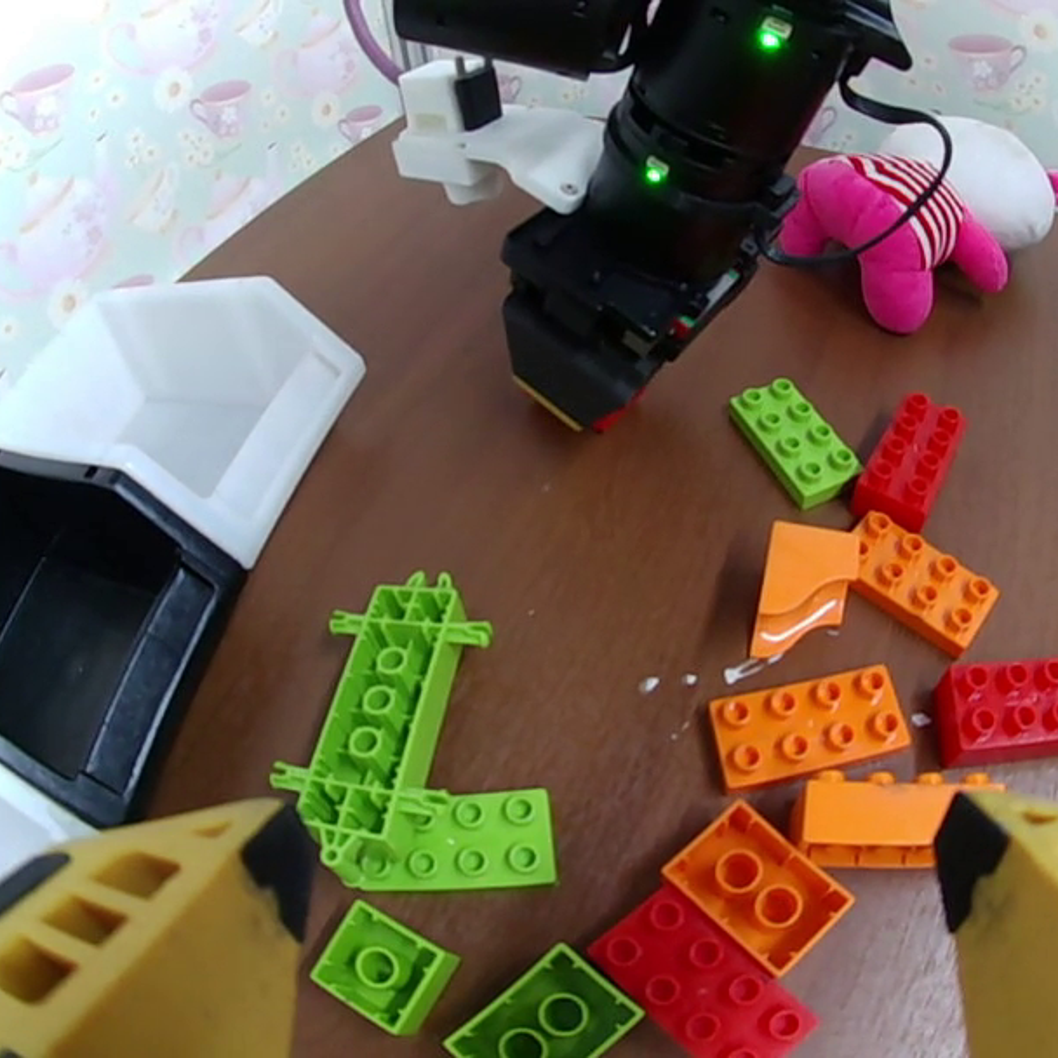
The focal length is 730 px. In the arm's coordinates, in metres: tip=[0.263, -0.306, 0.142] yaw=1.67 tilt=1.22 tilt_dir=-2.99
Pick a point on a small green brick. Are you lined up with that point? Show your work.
Small green brick: pixel (804, 453)
Where the gripper would land, going straight down: (662, 953)
Error right in the picture ≈ 0.069 m
Error up in the picture ≈ 0.196 m
Picture right, in the arm's axes = (cos(yaw), sin(yaw)) = (cos(1.67), sin(1.67)) = (-0.099, 0.995)
Picture up, in the arm's axes = (-sin(yaw), cos(yaw)) = (-0.995, -0.099)
Move = error right × picture right + error up × picture up = 0.069 × (-0.099, 0.995) + 0.196 × (-0.995, -0.099) = (-0.202, 0.049) m
Target = tip + move = (0.263, -0.306) + (-0.202, 0.049) = (0.061, -0.257) m
Distance to move = √((-0.202)² + 0.049²) = 0.208 m
Lined up (within 0.02 m)? 0.208 ≥ 0.02, so no
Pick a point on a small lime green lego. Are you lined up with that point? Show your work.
Small lime green lego: pixel (475, 839)
Where the gripper would land, going straight down: (662, 953)
Error right in the picture ≈ -0.056 m
Error up in the picture ≈ 0.039 m
Picture right, in the arm's axes = (cos(yaw), sin(yaw)) = (cos(1.67), sin(1.67)) = (-0.099, 0.995)
Picture up, in the arm's axes = (-sin(yaw), cos(yaw)) = (-0.995, -0.099)
Move = error right × picture right + error up × picture up = -0.056 × (-0.099, 0.995) + 0.039 × (-0.995, -0.099) = (-0.033, -0.060) m
Target = tip + move = (0.263, -0.306) + (-0.033, -0.060) = (0.230, -0.366) m
Distance to move = √((-0.033)² + (-0.060)²) = 0.068 m
Lined up (within 0.02 m)? 0.068 ≥ 0.02, so no
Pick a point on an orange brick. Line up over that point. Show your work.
Orange brick: pixel (799, 729)
Where the gripper would land, going straight down: (662, 953)
Error right in the picture ≈ 0.046 m
Error up in the picture ≈ 0.073 m
Picture right, in the arm's axes = (cos(yaw), sin(yaw)) = (cos(1.67), sin(1.67)) = (-0.099, 0.995)
Picture up, in the arm's axes = (-sin(yaw), cos(yaw)) = (-0.995, -0.099)
Move = error right × picture right + error up × picture up = 0.046 × (-0.099, 0.995) + 0.073 × (-0.995, -0.099) = (-0.077, 0.039) m
Target = tip + move = (0.263, -0.306) + (-0.077, 0.039) = (0.186, -0.267) m
Distance to move = √((-0.077)² + 0.039²) = 0.086 m
Lined up before the move (within 0.02 m)? 0.086 ≥ 0.02, so no
